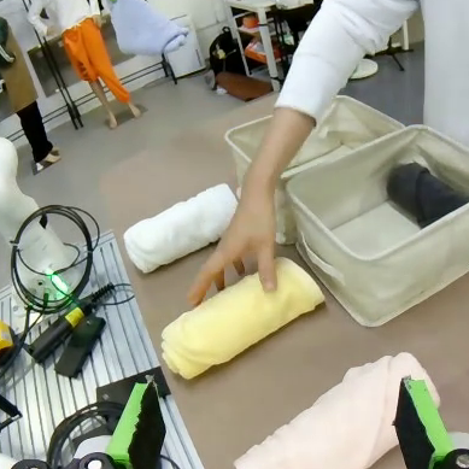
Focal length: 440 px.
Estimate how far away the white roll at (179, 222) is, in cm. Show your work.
Real span ≈ 8.4 cm
Edge pixels: (172, 207), (193, 250)
Span in pixels = √((193 − 172)² + (250 − 207)²) = 48 px
Depth = focal length × real span / span in pixels = 440 × 8.4 / 48 = 77.0 cm
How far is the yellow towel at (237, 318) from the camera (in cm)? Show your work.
Real span ≈ 22.9 cm
Edge pixels: (165, 361), (309, 276)
Span in pixels = √((309 − 165)² + (361 − 276)²) = 167 px
Depth = focal length × real span / span in pixels = 440 × 22.9 / 167 = 60.3 cm
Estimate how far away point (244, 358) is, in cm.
60.3
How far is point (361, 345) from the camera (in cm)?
58.3
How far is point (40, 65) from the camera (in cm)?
335.7
